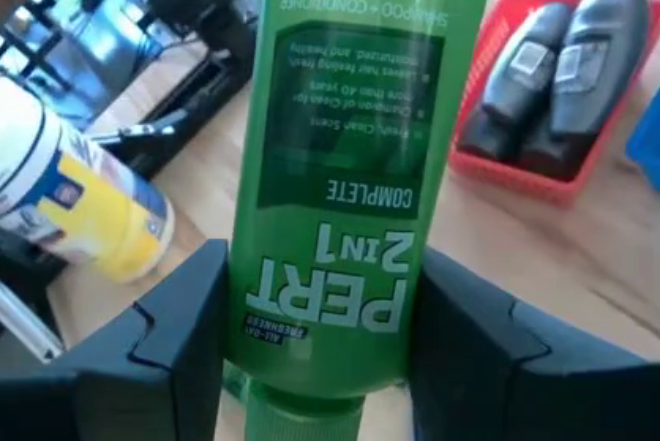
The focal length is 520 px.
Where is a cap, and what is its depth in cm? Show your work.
Position in the image: (297, 427)
Edges: (245, 420), (356, 439)
Size in pixels = sqrt((356 - 245)**2 + (439 - 420)**2) = 113 px
Physical size ~ 2.0 cm
Depth = focal length * physical size / size in pixels = 520 * 2.0 / 113 = 9.2 cm
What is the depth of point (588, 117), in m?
0.311
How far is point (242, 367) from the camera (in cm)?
8.7
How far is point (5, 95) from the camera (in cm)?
42.3
